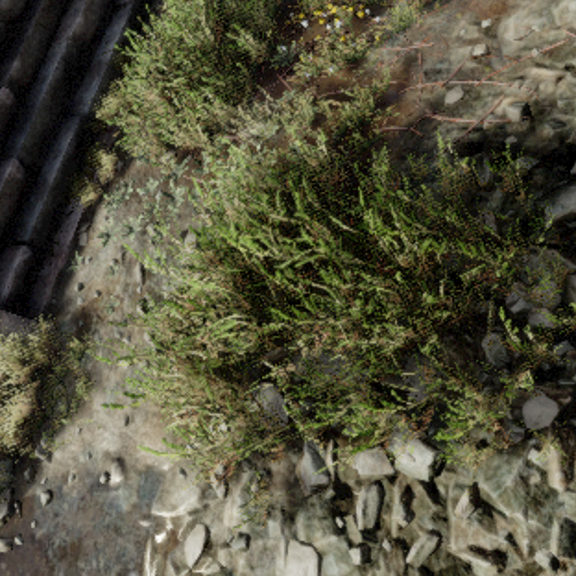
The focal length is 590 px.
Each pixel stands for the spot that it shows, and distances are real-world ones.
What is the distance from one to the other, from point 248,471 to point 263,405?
0.31 meters

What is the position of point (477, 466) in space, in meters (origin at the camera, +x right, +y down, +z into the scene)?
(0.68, 0.65, 2.29)

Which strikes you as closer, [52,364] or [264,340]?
[264,340]

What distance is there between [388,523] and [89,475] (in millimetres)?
1790

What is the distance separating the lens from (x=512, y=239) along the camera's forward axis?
256 centimetres

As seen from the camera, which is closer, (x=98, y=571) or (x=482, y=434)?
(x=482, y=434)

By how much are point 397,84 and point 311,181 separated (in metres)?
0.69

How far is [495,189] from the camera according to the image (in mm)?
2687

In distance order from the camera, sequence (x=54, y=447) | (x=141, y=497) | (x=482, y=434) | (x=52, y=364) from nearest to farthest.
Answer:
(x=482, y=434)
(x=141, y=497)
(x=54, y=447)
(x=52, y=364)

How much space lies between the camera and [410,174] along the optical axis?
295cm

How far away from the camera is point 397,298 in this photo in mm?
2418

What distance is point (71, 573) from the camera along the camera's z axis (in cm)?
311

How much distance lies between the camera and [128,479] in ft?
10.3

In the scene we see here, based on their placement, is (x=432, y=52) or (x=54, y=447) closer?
(x=432, y=52)

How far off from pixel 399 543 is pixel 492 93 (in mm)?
2042

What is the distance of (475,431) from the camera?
7.71 feet

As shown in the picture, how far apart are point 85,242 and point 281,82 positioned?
5.93 ft

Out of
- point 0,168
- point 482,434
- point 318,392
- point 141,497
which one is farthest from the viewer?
point 0,168

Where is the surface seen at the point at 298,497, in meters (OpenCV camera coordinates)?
(0.03, 0.90, 2.61)

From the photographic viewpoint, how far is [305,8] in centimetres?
372

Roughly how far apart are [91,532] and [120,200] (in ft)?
7.18

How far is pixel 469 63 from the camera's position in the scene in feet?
9.90

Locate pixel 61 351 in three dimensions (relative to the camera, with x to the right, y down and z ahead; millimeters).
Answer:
(-1481, 410, 3708)
